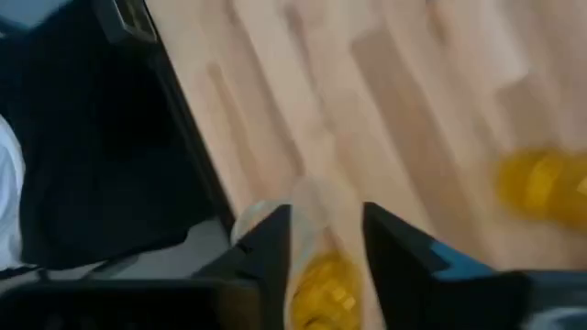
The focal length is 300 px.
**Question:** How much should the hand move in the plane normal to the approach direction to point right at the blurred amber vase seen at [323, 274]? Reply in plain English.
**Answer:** To line the gripper up with the blurred amber vase seen at [323, 274] in its own frame, it should move 1 centimetre right and 14 centimetres down.

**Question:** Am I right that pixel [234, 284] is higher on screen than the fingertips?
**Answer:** No.

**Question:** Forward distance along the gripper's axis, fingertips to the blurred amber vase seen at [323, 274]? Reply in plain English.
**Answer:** The blurred amber vase seen at [323, 274] is 13 centimetres ahead.

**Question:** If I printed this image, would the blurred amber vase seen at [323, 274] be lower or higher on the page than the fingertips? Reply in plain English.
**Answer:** In the image, the blurred amber vase seen at [323, 274] appears lower than the fingertips.

